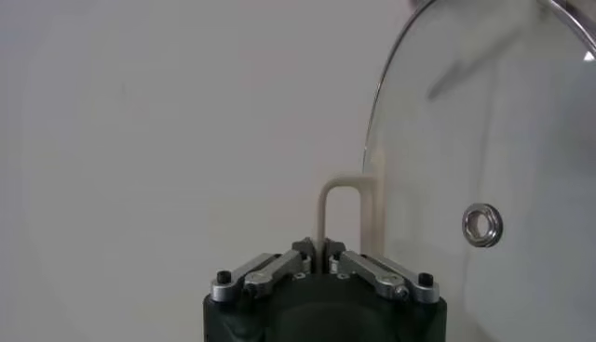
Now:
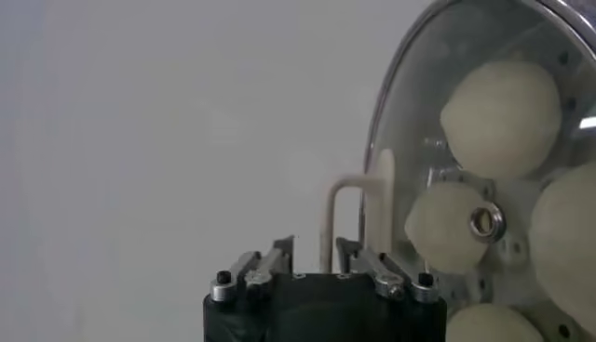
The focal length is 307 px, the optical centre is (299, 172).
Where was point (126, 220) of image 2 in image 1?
[177, 15]
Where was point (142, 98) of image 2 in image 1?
out of view
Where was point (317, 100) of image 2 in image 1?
out of view
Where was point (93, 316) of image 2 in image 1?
[145, 99]
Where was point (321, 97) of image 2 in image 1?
out of view
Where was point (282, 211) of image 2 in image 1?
[321, 19]
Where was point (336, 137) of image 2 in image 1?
out of view
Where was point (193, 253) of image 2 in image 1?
[237, 49]
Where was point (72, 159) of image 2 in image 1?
out of view
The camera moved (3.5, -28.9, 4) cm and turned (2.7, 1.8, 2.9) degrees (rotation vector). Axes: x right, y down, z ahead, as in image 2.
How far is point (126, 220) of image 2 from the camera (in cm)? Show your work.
Match in image 1: (177, 15)
Lens distortion: small
Without the rotation = (177, 15) rotated by (-2.7, -1.8, -2.9) degrees = (161, 37)
Parallax in y = 37 - 220 = -183 px
Pixels from centre = 37 - 172 = -135 px
Depth = (focal length × move down - pixels from centre × move ahead) / parallax = (307 × (-28.9) - (-135) × 4) / (-183) = (-8872.3 - (-540)) / (-183) = -8332.3 / (-183) = 45.5 cm
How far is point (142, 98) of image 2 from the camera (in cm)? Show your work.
Match in image 1: out of view, so can't triangulate
Depth ≈ 46.2 cm
